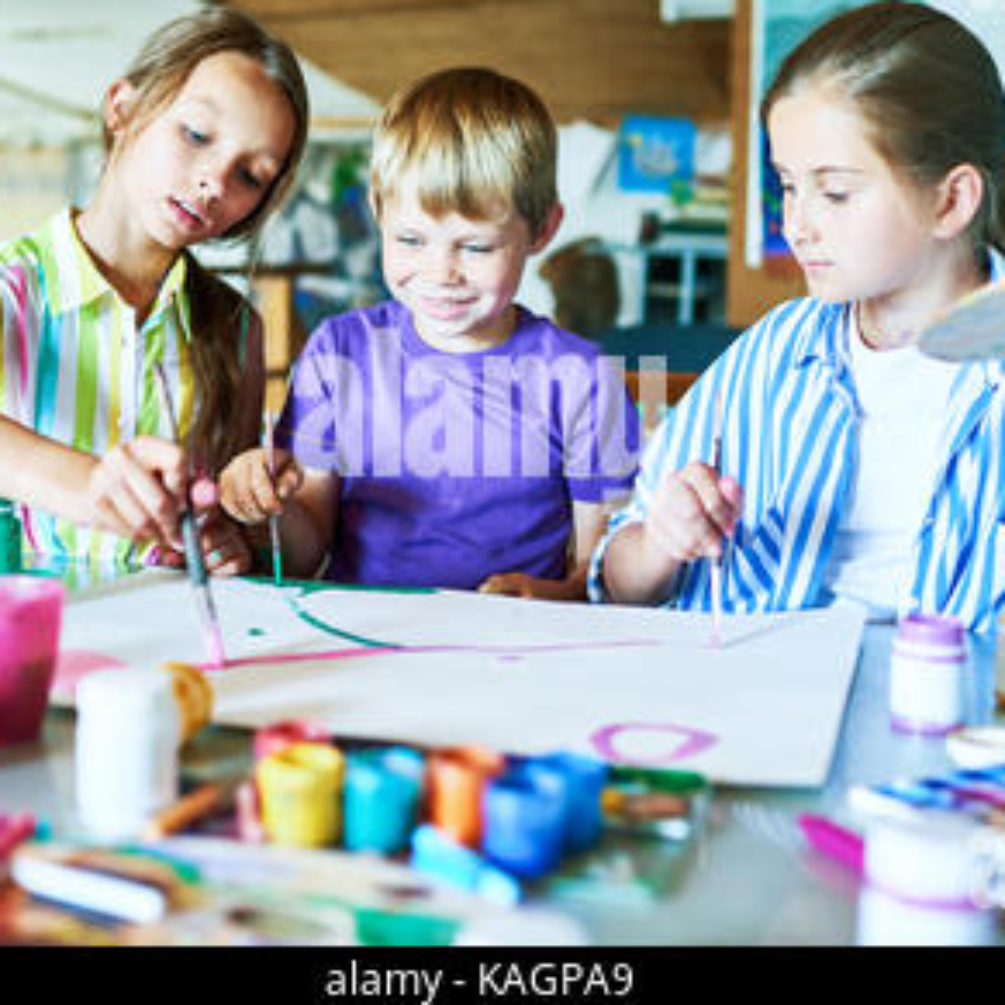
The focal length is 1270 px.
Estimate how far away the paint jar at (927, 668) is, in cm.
72.4
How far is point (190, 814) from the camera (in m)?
0.572
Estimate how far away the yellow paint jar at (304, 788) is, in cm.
54.8
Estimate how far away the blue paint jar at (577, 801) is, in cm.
54.7
